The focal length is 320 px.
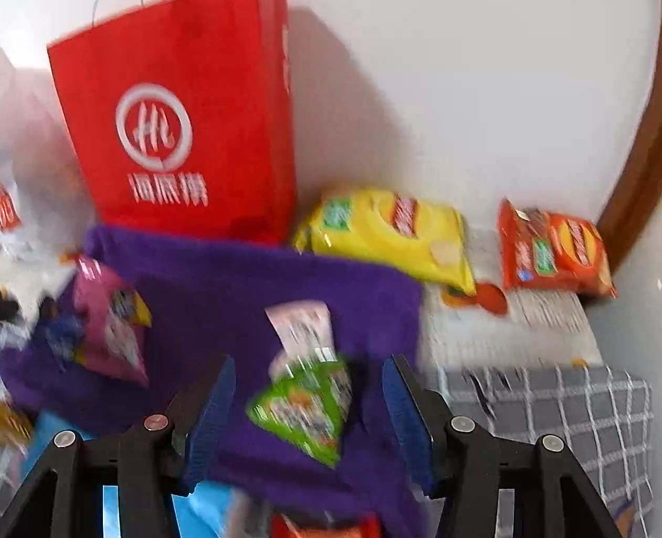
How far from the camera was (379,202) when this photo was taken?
34.7 cm

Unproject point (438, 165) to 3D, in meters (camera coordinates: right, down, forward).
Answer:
(0.130, -0.124, 0.360)

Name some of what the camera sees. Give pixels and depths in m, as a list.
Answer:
- green packet (303, 404): 0.193 m
- small pale pink sachet (300, 328): 0.260 m

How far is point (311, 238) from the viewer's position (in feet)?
1.059

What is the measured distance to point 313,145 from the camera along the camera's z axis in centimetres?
35.6

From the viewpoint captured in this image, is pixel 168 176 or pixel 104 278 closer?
pixel 104 278

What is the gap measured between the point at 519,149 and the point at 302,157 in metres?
0.268

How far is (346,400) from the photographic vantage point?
195 mm

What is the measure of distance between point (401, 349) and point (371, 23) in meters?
0.304

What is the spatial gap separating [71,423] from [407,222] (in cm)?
35.4

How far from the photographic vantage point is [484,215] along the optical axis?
401 mm

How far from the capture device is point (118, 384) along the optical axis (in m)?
0.213

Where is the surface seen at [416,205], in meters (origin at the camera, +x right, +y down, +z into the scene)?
(0.096, -0.072, 0.353)

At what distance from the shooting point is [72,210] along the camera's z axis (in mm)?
302

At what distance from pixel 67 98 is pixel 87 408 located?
28.6 centimetres

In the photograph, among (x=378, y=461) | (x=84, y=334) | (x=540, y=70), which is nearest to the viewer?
(x=378, y=461)

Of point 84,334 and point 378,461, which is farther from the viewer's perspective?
point 84,334

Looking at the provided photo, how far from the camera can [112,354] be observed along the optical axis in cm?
20.5
